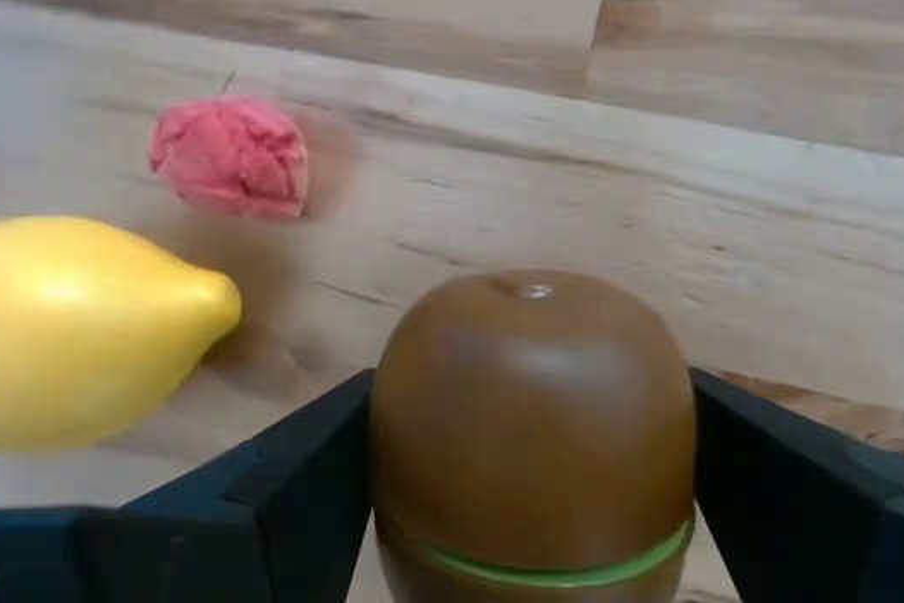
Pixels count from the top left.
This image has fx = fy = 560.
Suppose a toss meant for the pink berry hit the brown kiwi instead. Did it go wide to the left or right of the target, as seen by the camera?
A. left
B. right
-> B
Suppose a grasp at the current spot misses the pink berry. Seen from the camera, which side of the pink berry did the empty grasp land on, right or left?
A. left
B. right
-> B
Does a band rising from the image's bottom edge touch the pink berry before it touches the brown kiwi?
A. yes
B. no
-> B
